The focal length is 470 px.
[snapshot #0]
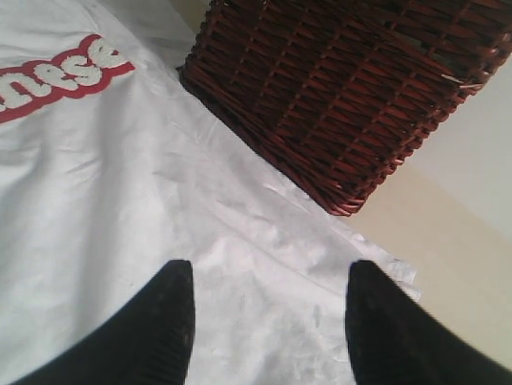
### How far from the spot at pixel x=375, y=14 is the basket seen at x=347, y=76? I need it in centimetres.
6.4 cm

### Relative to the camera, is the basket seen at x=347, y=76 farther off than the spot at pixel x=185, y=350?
yes

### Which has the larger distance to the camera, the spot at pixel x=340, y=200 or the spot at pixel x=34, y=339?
the spot at pixel x=340, y=200

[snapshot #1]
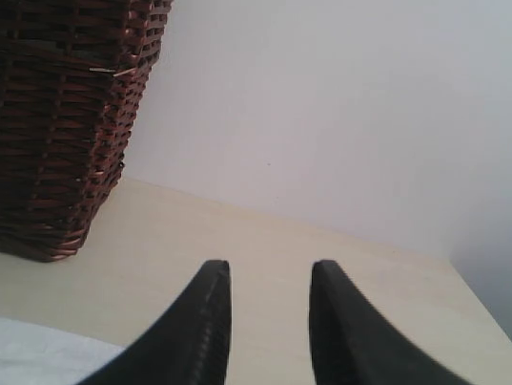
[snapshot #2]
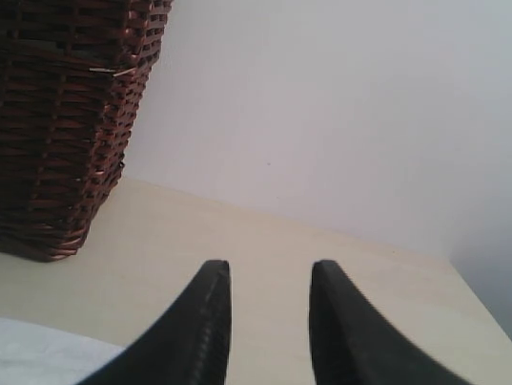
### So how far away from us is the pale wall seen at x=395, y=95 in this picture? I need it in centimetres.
64.4 cm

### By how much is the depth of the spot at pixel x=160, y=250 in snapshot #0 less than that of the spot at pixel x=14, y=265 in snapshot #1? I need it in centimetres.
7.9 cm

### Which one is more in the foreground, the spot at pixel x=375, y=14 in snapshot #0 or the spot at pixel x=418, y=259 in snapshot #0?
the spot at pixel x=375, y=14 in snapshot #0

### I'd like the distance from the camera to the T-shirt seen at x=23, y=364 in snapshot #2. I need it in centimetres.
35.1 cm

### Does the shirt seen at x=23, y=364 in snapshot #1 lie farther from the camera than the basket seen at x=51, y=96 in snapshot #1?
no

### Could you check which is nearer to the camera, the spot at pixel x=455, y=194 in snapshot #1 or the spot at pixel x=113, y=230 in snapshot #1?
the spot at pixel x=113, y=230 in snapshot #1

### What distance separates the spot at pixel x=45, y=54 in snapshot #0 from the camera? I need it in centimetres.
48.3 cm

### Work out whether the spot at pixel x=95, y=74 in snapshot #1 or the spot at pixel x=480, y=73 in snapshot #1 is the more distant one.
the spot at pixel x=480, y=73 in snapshot #1

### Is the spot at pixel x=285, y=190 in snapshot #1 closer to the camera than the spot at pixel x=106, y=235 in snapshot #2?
no

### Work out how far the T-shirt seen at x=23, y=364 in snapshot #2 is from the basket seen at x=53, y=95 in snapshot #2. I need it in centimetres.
21.4 cm

